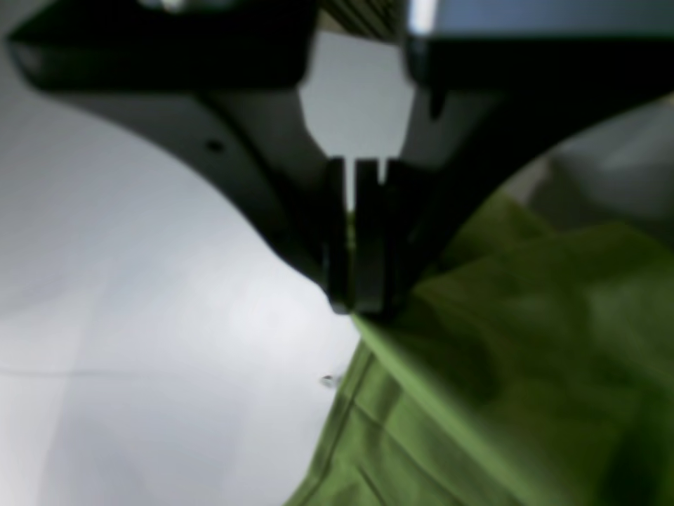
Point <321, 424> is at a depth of 0.21 meters.
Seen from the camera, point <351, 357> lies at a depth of 0.20 meters.
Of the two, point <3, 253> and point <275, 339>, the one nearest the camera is point <275, 339>.
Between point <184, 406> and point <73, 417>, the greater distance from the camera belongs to point <73, 417>.
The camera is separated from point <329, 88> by 0.22 meters.
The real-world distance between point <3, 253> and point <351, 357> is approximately 0.53 meters.
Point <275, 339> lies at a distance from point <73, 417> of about 0.27 meters.
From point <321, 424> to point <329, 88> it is 0.19 meters.
